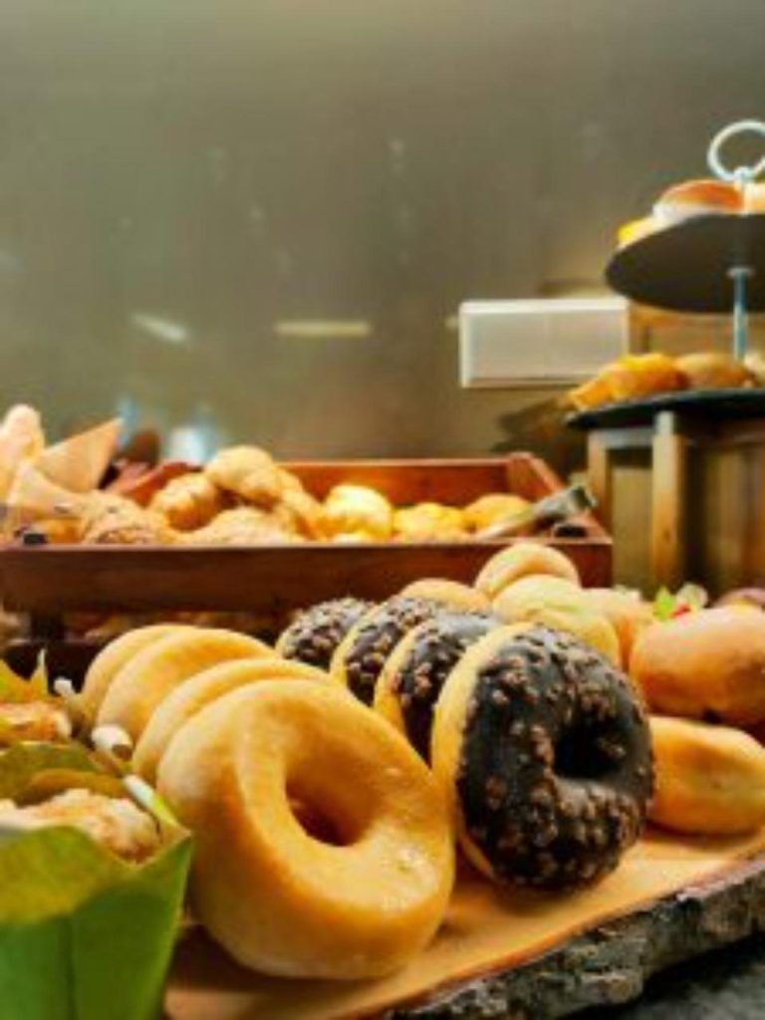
Q: Distance from camera: which is greater, the spot at (721,429) or the bread roll at (523,566)?
Options: the spot at (721,429) | the bread roll at (523,566)
A: the spot at (721,429)
Q: I'm wondering how far the spot at (721,429) is from the bread roll at (523,566).
Options: 21 cm | 43 cm
A: 21 cm
Q: I want to know how far the spot at (100,596) is from the spot at (638,574).
Options: 37 cm | 10 cm | 19 cm | 5 cm
A: 37 cm
Q: Range to the spot at (100,596)?
Options: 51 cm | 29 cm | 92 cm | 16 cm
A: 92 cm
